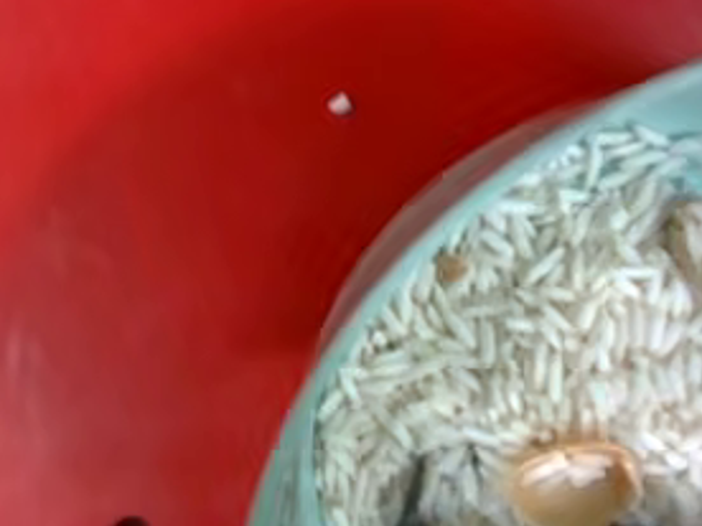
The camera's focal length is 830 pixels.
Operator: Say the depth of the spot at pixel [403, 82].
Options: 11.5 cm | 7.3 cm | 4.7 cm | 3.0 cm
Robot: 11.5 cm
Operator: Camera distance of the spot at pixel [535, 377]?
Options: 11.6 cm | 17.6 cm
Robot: 11.6 cm
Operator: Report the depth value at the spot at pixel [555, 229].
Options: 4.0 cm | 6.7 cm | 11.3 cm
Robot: 11.3 cm
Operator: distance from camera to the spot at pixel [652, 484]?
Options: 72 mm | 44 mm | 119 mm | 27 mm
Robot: 119 mm
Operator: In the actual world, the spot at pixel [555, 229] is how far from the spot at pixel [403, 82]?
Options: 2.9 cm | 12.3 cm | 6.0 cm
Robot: 2.9 cm
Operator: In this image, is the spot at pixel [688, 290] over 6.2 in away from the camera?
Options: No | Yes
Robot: No
